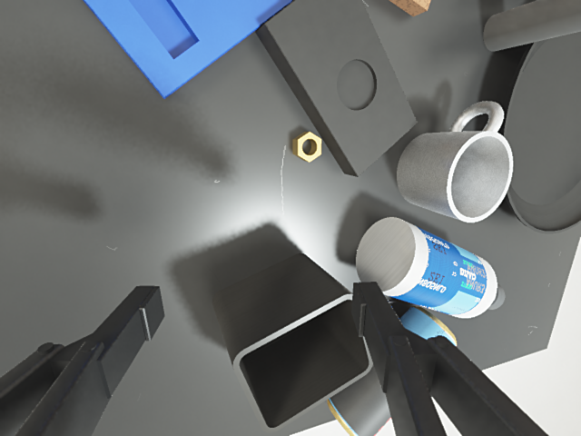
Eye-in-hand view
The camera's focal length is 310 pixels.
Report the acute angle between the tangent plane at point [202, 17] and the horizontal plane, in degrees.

0 deg

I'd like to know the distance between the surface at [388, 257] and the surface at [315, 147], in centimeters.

11 centimetres

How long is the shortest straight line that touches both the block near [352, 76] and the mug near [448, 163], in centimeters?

2 centimetres

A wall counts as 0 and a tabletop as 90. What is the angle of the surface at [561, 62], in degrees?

90 deg

